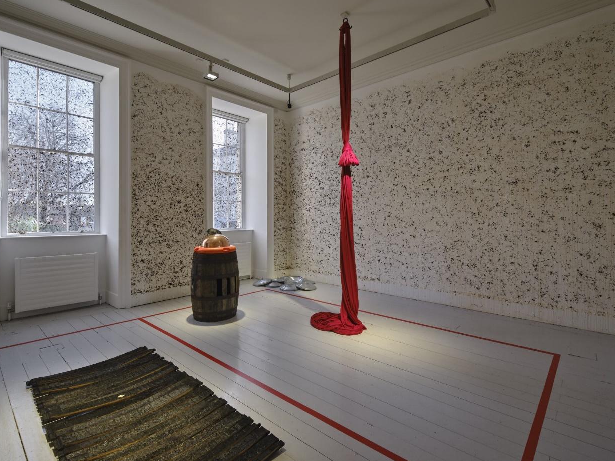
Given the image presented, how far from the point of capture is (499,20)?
3.38 m

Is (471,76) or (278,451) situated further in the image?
(471,76)

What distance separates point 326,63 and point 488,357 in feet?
13.1

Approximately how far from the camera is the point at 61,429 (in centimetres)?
163

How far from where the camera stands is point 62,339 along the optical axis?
2.90 m

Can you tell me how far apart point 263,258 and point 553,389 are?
4.37 metres

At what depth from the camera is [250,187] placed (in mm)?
5815

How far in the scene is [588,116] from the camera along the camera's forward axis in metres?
3.08

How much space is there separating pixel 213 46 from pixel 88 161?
6.80 ft

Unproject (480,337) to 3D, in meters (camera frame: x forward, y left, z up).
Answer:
(2.90, -1.58, -0.98)

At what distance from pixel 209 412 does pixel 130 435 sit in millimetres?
375

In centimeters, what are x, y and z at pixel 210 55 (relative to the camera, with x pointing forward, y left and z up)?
(413, 121, 218)

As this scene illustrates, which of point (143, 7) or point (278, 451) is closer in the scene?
point (278, 451)

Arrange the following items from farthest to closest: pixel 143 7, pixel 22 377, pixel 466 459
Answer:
pixel 143 7 > pixel 22 377 > pixel 466 459

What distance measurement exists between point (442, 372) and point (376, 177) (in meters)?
3.01

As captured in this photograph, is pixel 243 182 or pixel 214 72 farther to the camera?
pixel 243 182

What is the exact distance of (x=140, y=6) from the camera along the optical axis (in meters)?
3.25

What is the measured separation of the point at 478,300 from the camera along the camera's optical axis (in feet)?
12.2

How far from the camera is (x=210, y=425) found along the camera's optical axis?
1641 millimetres

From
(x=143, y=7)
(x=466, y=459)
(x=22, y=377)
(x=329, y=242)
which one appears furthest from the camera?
(x=329, y=242)

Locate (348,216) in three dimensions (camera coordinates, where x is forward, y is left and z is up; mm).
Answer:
(3170, -404, 129)

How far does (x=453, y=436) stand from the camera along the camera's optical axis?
1570 mm

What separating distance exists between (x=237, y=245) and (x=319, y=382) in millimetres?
3707
